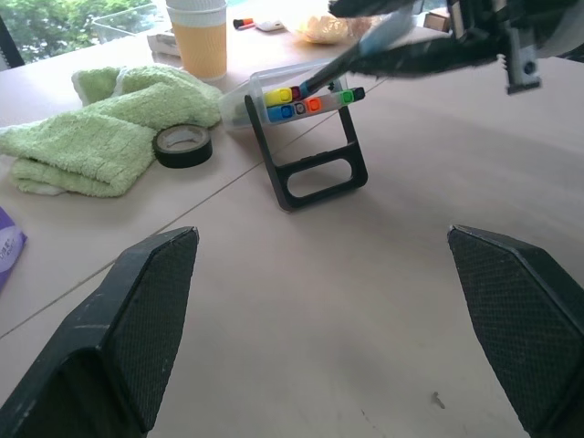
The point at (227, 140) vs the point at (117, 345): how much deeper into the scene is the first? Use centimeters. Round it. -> 30 cm.
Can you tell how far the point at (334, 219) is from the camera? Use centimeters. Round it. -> 27 cm.
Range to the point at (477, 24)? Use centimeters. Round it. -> 18 cm.
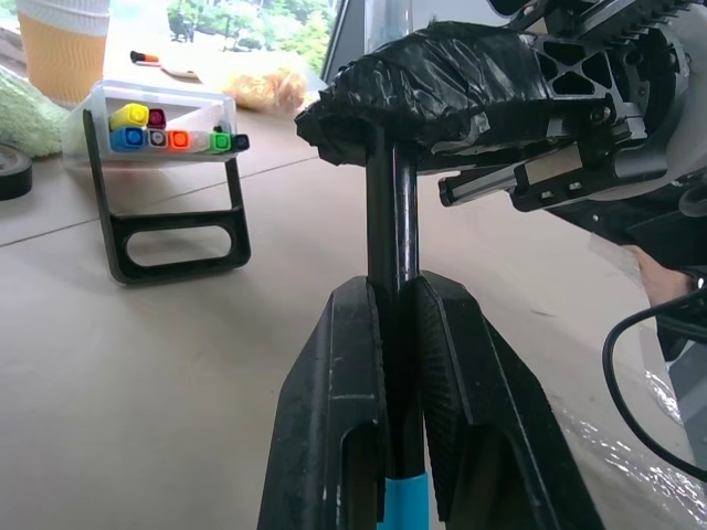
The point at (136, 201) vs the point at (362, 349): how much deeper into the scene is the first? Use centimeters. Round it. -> 23 cm.
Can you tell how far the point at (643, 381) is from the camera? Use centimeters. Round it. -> 31 cm.
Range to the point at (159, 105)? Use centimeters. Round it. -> 23 cm.
